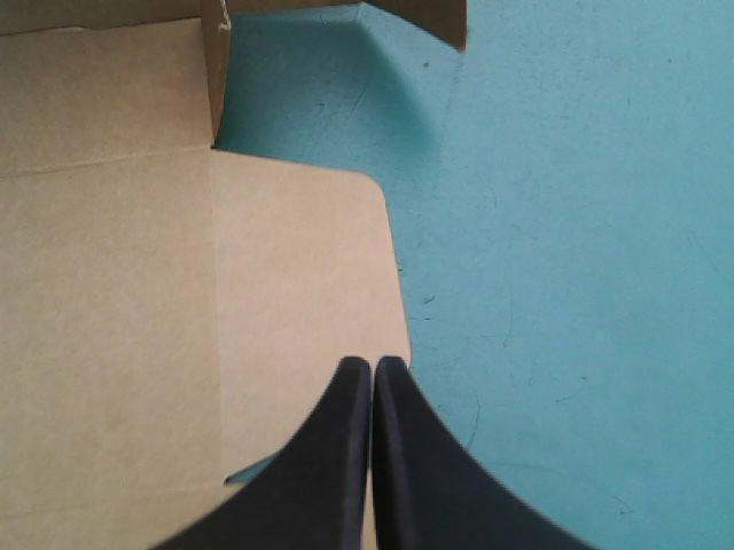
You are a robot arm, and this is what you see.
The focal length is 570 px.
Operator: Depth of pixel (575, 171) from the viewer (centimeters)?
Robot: 34.1 cm or so.
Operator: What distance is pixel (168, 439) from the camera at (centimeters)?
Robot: 27.4 cm.
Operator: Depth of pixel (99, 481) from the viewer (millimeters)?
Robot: About 266 mm.
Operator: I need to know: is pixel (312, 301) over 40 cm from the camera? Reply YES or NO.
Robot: NO
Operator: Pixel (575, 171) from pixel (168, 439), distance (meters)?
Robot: That's roughly 0.269 m.
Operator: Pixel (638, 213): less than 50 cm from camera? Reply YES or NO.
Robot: YES
